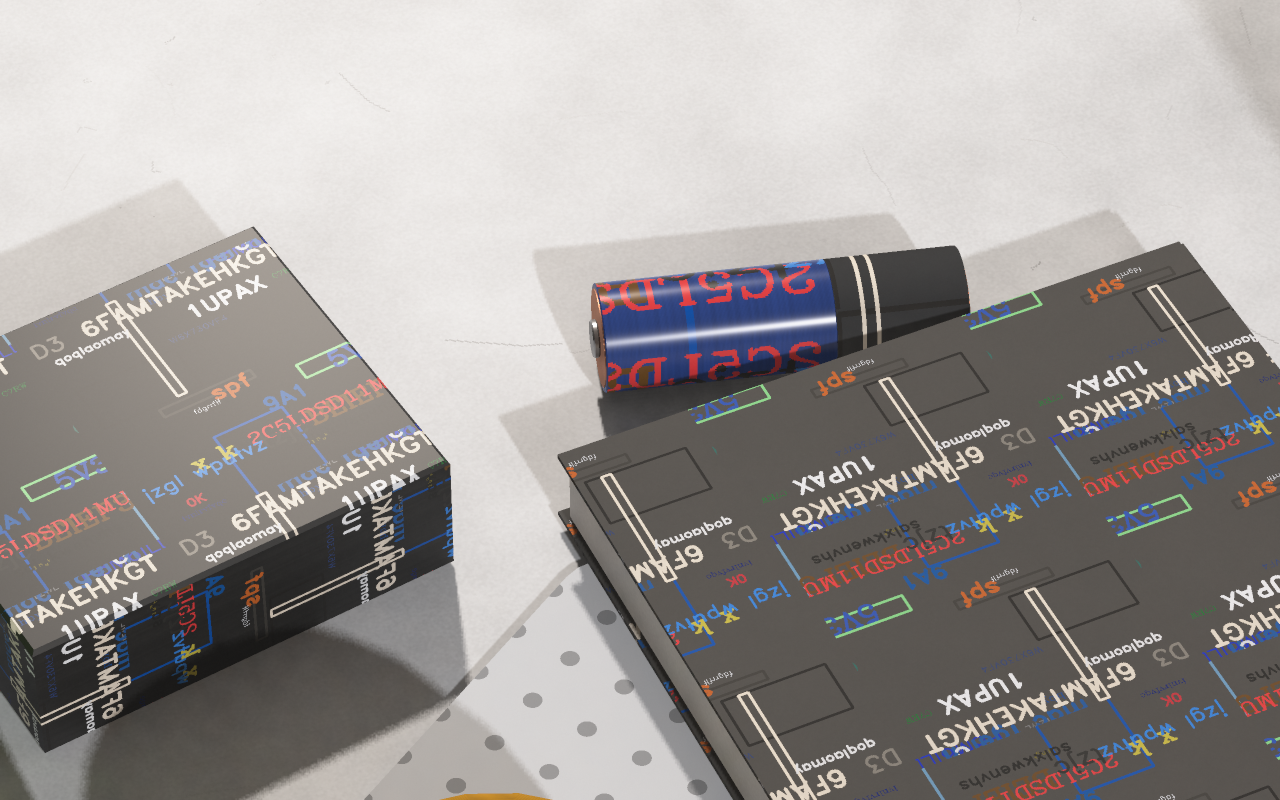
the box @ (194, 485) distance to camera = 89 cm.
point (442, 492) distance to camera = 90 cm.
point (230, 388) distance to camera = 90 cm.
point (199, 165) distance to camera = 98 cm.
the battery @ (767, 316) distance to camera = 93 cm.
point (594, 500) distance to camera = 90 cm.
point (246, 41) z-depth = 101 cm.
point (89, 373) camera depth = 91 cm.
